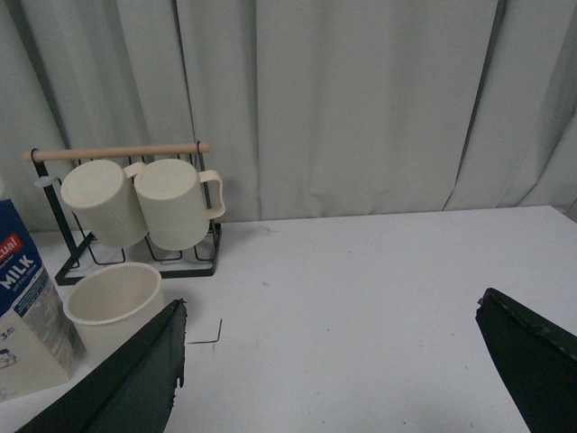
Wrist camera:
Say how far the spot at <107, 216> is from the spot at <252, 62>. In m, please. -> approx. 0.279 m
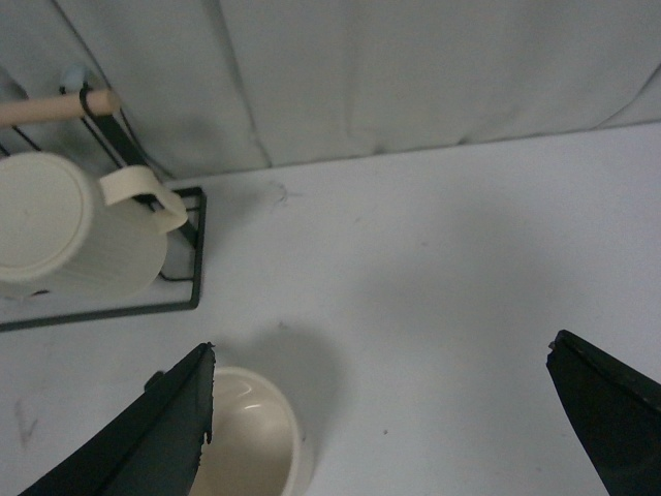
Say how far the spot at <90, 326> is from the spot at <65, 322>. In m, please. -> approx. 0.024 m
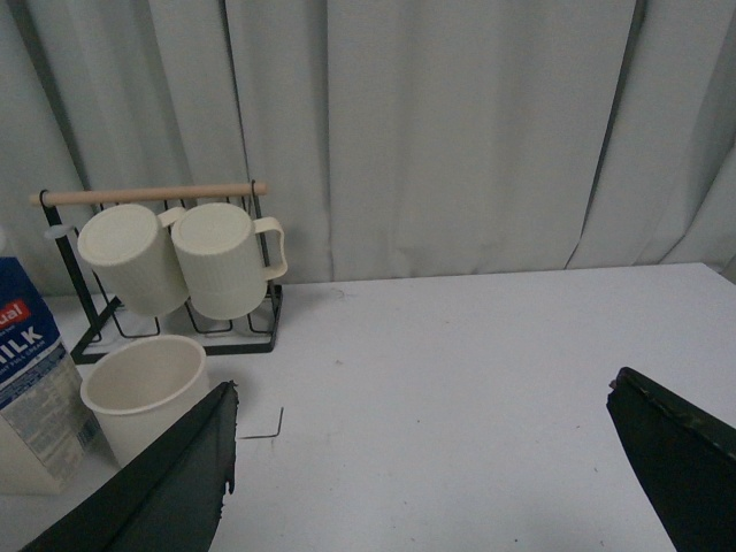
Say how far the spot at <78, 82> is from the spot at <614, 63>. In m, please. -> approx. 0.573 m
